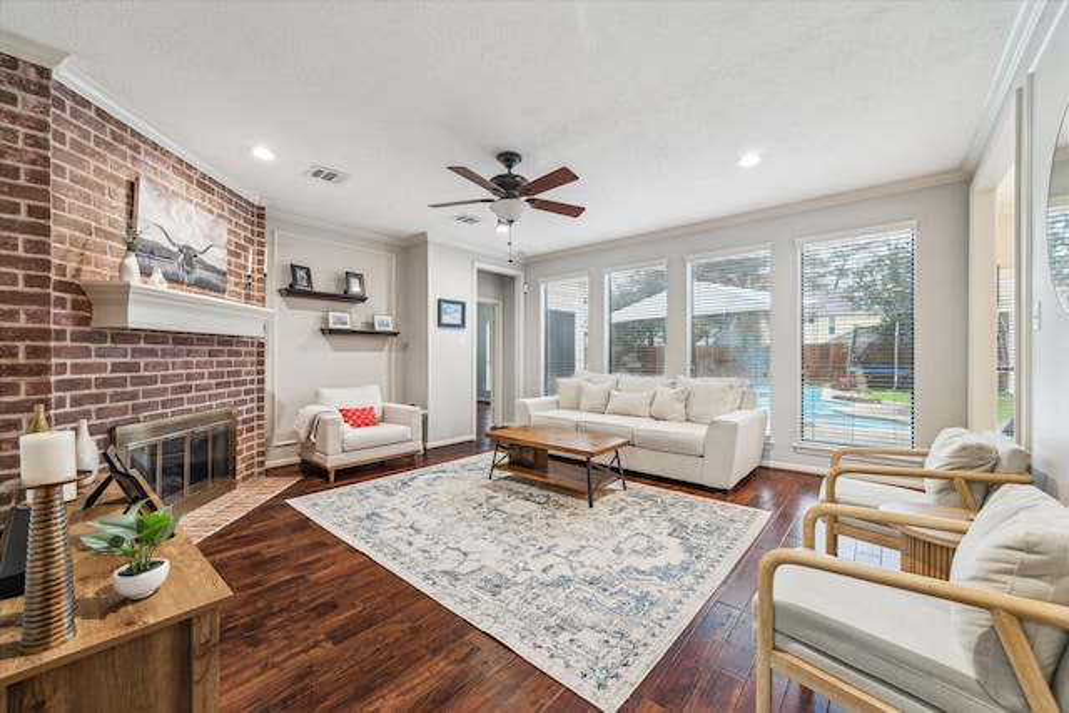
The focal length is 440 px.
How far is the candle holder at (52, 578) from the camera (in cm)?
90.7
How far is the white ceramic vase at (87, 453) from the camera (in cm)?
193.8
